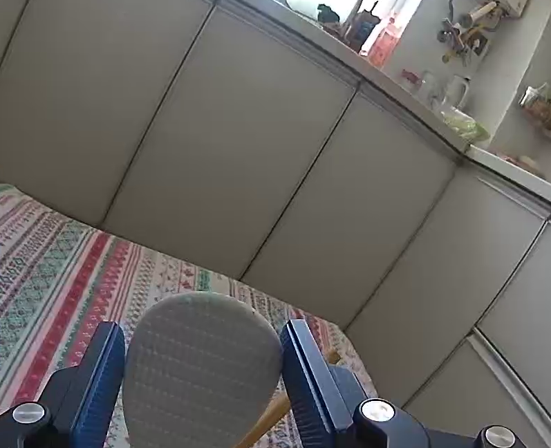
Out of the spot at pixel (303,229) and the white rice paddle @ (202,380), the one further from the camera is the spot at pixel (303,229).
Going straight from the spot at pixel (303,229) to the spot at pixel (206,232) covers 259 mm.
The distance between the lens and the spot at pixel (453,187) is 1168 mm.
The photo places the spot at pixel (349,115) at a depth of 1048 mm.
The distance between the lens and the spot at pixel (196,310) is 110 mm.
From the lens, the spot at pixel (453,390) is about 879 mm away.
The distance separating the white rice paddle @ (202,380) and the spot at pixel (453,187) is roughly 1199 mm.
